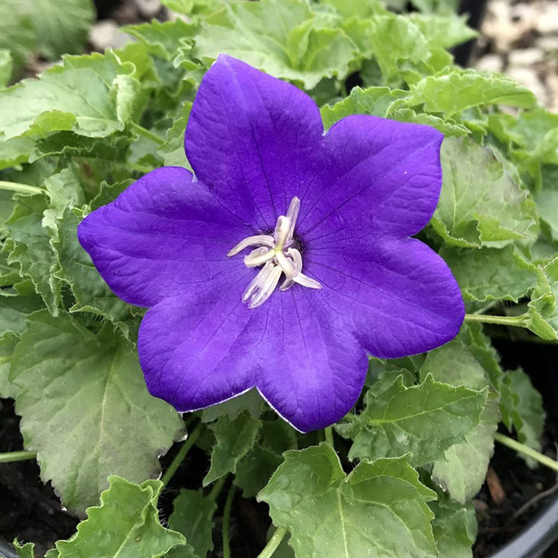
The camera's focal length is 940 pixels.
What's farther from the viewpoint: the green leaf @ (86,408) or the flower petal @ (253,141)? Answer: green leaf
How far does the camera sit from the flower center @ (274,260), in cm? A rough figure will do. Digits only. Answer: 15
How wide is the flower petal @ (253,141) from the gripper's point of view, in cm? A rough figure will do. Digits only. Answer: 2
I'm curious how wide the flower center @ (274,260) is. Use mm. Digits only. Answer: 15
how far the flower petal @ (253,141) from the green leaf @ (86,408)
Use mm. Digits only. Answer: 59
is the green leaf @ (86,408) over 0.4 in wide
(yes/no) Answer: Yes
